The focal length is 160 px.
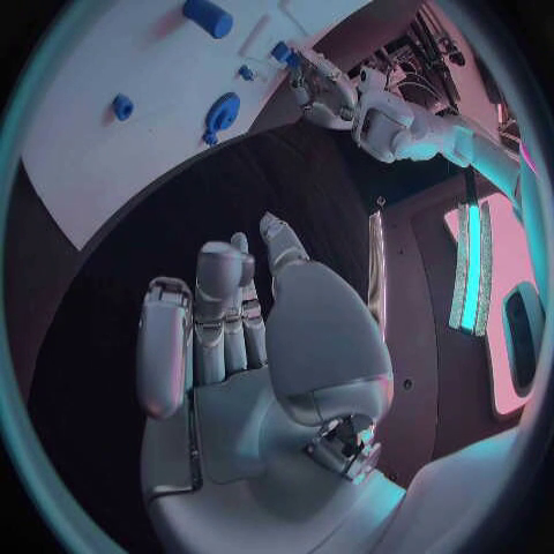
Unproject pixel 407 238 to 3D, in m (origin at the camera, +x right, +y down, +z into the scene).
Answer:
(1.822, -0.408, 1.619)

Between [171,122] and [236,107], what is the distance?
0.351 feet

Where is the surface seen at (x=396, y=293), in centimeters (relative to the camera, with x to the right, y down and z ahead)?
(143.5, 16.7, 147.7)

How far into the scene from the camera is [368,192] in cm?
218.4

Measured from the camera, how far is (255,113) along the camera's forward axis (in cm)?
26.6

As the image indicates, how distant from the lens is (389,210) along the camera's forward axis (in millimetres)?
2096

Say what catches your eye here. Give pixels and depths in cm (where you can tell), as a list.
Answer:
- knob [222, 112]: 16.8 cm
- board [128, 139]
- cylinder [208, 17]

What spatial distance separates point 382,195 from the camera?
6.994 ft

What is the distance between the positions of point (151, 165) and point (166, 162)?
0.03 m

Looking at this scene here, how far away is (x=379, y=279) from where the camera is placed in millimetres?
1768

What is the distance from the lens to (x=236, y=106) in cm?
17.9

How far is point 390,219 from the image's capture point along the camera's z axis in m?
2.01

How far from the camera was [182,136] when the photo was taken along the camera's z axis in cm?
15.8
